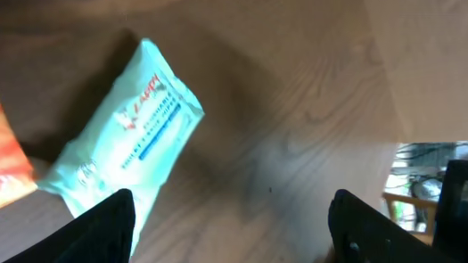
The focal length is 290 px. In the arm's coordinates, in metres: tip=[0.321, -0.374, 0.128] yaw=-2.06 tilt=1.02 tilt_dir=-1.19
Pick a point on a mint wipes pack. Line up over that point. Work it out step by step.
Mint wipes pack: pixel (122, 154)
Spot straight below the gripper: (98, 191)
Offset right in the picture ~ 0.012 m
Offset up in the picture ~ 0.021 m
Picture right, in the arm's axes = (cos(yaw), sin(yaw)) = (cos(-2.06), sin(-2.06)) = (-0.470, -0.883)
Picture up, in the arm's axes = (-sin(yaw), cos(yaw)) = (0.883, -0.470)
Move = offset right * picture right + offset up * picture up = 0.012 * (-0.470, -0.883) + 0.021 * (0.883, -0.470) = (0.013, -0.020) m
Target = tip + move = (0.321, -0.374) + (0.013, -0.020) = (0.334, -0.394) m
Distance to move = sqrt(0.013**2 + (-0.020)**2) = 0.024 m
Lined up before moving (within 0.02 m)? 0.024 >= 0.02, so no
